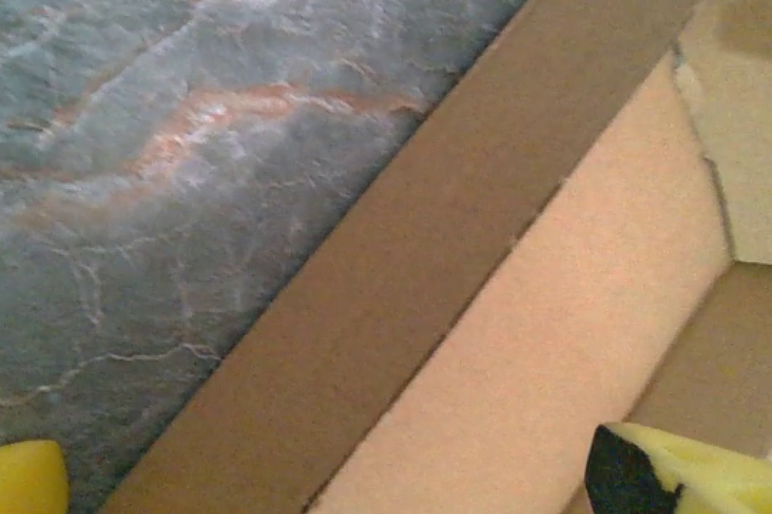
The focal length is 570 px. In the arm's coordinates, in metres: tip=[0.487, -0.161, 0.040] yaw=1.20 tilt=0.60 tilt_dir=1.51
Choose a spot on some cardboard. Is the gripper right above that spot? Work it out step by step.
Cardboard: pixel (219, 490)
Where the gripper would land: (261, 392)
Offset right in the picture ≈ -0.018 m
Offset up in the picture ≈ -0.001 m
Picture right, in the arm's axes = (cos(yaw), sin(yaw)) = (cos(1.20), sin(1.20)) = (0.362, 0.932)
Picture up, in the arm's axes = (-sin(yaw), cos(yaw)) = (-0.932, 0.362)
Move = offset right × picture right + offset up × picture up = -0.018 × (0.362, 0.932) + (-0.001) × (-0.932, 0.362) = (-0.006, -0.017) m
New position = tip + move = (0.487, -0.161) + (-0.006, -0.017) = (0.481, -0.178) m
Distance to move = √((-0.006)² + (-0.017)²) = 0.018 m
Lined up (within 0.02 m)? 0.018 < 0.02, so yes
